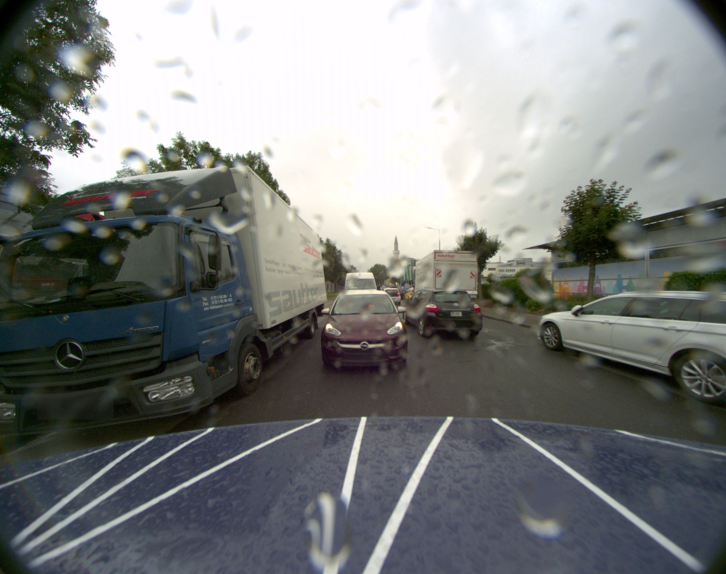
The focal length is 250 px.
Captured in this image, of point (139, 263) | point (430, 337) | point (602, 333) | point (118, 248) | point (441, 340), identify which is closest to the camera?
point (118, 248)

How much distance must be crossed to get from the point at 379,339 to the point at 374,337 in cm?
16

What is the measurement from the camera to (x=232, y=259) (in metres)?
3.85

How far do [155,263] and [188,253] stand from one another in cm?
56

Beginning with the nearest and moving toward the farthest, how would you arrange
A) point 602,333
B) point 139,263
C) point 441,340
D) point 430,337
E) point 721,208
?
point 139,263 → point 602,333 → point 430,337 → point 441,340 → point 721,208

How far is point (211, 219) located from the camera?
13.4ft

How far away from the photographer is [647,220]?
1350 cm

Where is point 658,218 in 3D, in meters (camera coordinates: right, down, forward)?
(15.06, -3.63, 13.05)

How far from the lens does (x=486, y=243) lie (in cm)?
2300

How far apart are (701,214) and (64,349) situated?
21.7 m

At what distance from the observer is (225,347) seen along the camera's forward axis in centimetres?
331

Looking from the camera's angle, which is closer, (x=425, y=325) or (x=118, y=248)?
(x=118, y=248)

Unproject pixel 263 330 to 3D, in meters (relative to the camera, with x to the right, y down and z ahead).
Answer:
(-1.66, 0.67, 4.20)

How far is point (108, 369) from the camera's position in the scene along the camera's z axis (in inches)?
95.8

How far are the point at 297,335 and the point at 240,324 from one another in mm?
2713

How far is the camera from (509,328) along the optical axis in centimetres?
1081

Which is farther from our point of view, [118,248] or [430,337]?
[430,337]

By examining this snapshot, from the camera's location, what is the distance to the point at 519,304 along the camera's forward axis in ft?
54.3

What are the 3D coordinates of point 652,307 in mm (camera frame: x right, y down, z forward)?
(4684, 281, 4144)

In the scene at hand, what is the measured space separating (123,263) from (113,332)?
87.3 inches

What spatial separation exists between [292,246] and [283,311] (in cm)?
189

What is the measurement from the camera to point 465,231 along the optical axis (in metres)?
23.7

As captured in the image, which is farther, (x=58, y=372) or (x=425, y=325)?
(x=425, y=325)
